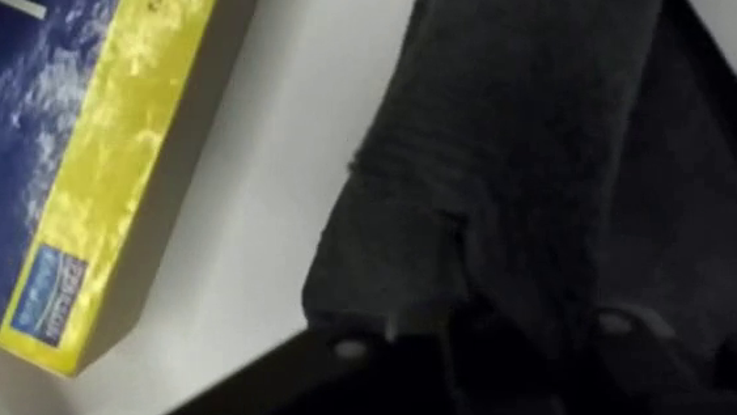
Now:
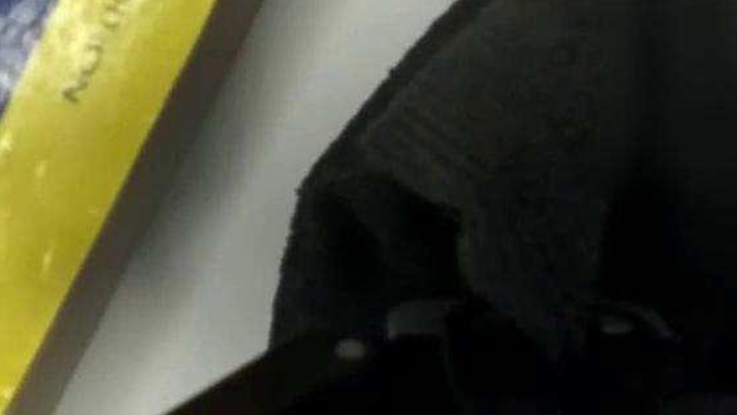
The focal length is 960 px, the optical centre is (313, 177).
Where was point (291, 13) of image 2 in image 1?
out of view
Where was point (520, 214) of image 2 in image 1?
moved
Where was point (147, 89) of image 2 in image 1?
out of view
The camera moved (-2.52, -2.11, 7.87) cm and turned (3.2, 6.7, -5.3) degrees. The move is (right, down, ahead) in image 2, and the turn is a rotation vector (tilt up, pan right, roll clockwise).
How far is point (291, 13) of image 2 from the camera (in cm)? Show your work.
Match in image 1: out of view, so can't triangulate
Depth by eye ≈ 20.5 cm
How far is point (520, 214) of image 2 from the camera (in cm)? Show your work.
Match in image 1: it moved, so can't triangulate
Depth by eye ≈ 13.0 cm
